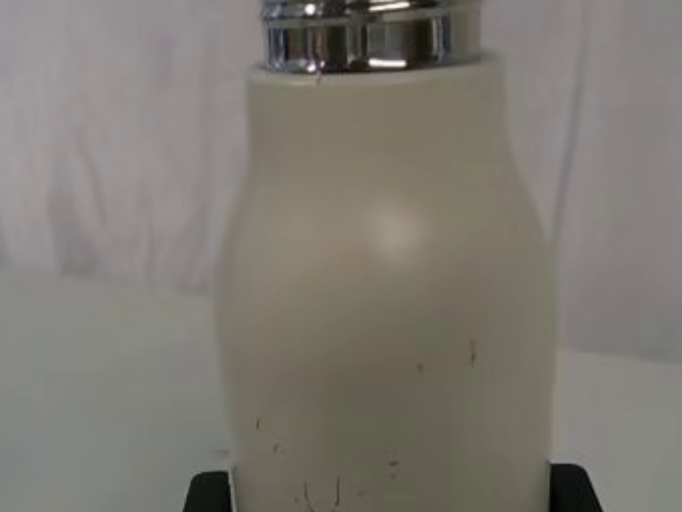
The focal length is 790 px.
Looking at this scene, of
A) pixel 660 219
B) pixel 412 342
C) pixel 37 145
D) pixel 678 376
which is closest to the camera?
pixel 412 342

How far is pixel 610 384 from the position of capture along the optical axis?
432 mm

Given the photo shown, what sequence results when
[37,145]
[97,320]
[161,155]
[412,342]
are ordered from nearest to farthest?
1. [412,342]
2. [97,320]
3. [161,155]
4. [37,145]

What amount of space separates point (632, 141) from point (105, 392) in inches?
13.65

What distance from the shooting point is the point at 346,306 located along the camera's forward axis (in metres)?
0.121

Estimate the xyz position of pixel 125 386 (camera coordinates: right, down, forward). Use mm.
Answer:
(-125, 75, 461)

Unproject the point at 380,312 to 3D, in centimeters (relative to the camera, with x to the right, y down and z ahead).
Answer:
(0.6, 0.9, 12.1)

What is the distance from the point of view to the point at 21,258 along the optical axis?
73.7cm

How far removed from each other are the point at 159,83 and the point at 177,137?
4.4 cm

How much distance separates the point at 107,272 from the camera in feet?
2.291

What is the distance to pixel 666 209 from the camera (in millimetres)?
482

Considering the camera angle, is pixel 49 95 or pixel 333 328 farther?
pixel 49 95

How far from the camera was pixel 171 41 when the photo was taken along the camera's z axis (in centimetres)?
59.7

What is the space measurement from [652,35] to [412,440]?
40.2 cm

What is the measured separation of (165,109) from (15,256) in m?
0.236

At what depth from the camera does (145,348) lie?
19.96 inches

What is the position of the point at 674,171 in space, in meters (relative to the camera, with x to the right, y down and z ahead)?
(0.203, -0.051, 0.473)

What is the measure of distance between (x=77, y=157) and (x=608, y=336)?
1.476 feet

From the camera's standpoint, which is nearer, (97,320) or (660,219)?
(660,219)

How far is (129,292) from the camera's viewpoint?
23.63 inches

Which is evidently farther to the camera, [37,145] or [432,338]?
[37,145]

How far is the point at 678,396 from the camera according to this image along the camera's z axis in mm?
413
